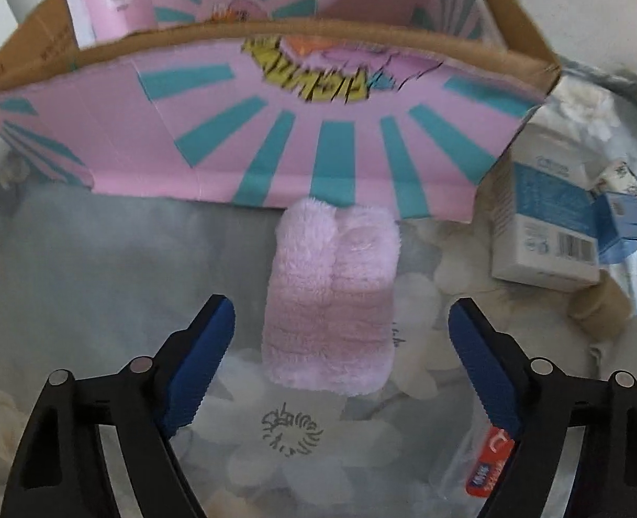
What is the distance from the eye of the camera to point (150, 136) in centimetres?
14.4

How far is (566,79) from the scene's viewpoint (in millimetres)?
209

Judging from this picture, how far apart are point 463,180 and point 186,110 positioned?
0.469 ft

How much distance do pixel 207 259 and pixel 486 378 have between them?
5.10 inches

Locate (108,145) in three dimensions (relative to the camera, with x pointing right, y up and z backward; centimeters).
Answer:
(-12.4, 6.4, -15.0)

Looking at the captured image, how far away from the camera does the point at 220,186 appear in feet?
0.550

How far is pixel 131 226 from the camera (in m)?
0.157

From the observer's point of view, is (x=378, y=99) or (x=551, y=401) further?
(x=378, y=99)

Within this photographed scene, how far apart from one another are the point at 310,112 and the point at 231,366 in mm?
116

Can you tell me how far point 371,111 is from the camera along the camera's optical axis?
0.121 metres

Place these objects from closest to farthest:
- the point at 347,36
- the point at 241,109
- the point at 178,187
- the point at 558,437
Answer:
1. the point at 558,437
2. the point at 347,36
3. the point at 241,109
4. the point at 178,187

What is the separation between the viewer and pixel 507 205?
151 millimetres

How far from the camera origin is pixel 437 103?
0.111 metres

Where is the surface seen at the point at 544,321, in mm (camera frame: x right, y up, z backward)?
(126, -37, -145)

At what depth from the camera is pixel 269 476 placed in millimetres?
118

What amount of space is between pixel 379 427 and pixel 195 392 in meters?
0.084

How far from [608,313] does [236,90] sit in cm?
22.7

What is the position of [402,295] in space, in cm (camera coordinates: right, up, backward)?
(4.0, -1.8, -15.0)

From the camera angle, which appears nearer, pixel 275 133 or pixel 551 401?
pixel 551 401

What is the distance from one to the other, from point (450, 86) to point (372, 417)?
14.1 centimetres

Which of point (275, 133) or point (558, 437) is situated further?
point (275, 133)

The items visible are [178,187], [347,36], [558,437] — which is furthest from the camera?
[178,187]

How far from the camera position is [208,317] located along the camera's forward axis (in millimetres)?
98
